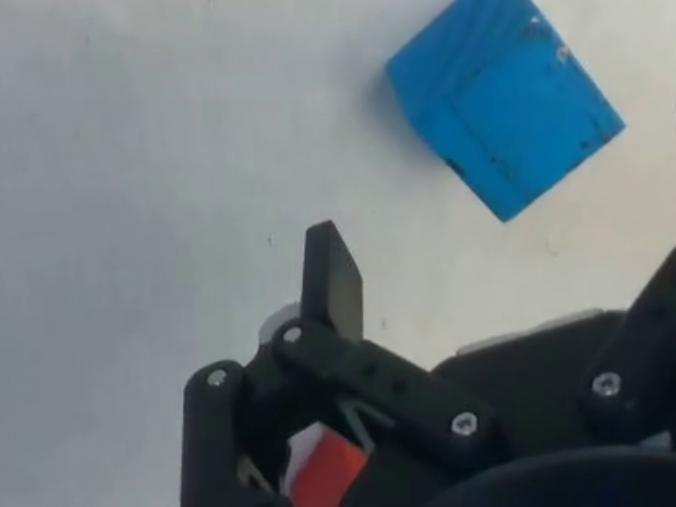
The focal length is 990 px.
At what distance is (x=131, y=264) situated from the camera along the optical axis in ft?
1.214

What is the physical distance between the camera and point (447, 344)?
404 mm

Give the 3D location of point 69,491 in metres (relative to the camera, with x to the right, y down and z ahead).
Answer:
(-0.114, 0.102, 0.426)

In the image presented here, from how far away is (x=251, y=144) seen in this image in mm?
350

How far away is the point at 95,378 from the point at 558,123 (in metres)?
0.207

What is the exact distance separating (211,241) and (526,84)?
133mm

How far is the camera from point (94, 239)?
363 mm

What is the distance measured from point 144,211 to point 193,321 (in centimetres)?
5.0

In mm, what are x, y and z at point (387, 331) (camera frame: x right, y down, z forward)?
(20, 31, 397)

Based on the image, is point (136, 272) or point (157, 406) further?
point (157, 406)

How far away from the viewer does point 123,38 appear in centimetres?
32.7

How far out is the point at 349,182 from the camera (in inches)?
14.21

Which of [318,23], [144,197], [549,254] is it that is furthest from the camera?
[549,254]

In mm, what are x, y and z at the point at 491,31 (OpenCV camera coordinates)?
(46, -65, 300)

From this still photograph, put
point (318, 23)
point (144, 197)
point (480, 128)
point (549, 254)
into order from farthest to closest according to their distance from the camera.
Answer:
1. point (549, 254)
2. point (144, 197)
3. point (318, 23)
4. point (480, 128)

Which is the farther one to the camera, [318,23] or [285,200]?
[285,200]

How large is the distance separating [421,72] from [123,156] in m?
0.107

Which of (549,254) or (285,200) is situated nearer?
(285,200)

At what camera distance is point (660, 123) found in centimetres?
36.1

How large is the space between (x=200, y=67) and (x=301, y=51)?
1.32 inches

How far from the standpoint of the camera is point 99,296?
376 mm

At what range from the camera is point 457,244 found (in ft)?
1.245

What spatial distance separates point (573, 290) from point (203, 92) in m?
0.165
